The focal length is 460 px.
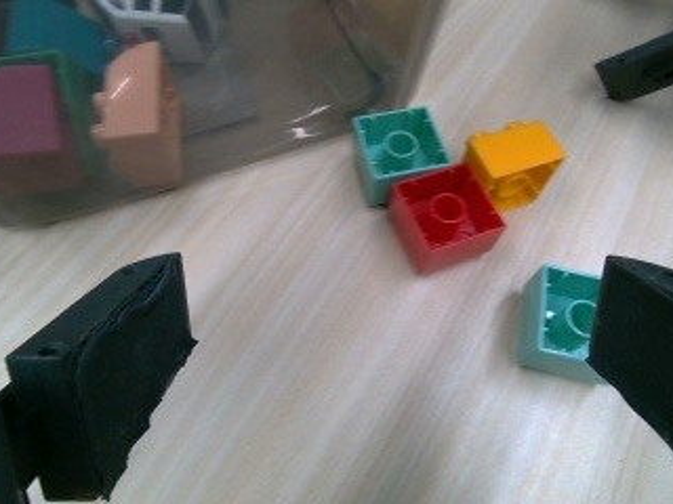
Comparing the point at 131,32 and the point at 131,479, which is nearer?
the point at 131,32

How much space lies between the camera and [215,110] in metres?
0.16

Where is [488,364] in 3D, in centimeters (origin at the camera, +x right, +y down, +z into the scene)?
(5.5, 4.1, 16.3)

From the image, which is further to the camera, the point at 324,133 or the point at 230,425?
the point at 324,133

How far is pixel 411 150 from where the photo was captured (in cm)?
18.6

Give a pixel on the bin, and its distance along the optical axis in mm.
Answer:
[165,64], 137 mm

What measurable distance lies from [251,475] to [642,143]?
221 mm

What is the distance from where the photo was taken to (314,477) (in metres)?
0.15

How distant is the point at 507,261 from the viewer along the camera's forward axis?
18.2 centimetres

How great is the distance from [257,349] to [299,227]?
0.172ft

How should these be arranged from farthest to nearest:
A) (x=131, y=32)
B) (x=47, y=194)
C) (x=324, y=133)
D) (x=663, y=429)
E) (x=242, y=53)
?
1. (x=324, y=133)
2. (x=47, y=194)
3. (x=242, y=53)
4. (x=131, y=32)
5. (x=663, y=429)

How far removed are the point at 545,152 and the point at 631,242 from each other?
59 mm

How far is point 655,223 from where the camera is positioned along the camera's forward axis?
191 millimetres

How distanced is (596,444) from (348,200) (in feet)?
0.42

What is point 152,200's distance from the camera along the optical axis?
19.5 centimetres

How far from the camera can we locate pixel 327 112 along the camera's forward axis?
0.19 m

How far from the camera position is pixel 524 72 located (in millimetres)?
231

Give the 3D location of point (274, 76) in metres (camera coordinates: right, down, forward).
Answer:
(-0.021, -0.061, 0.158)
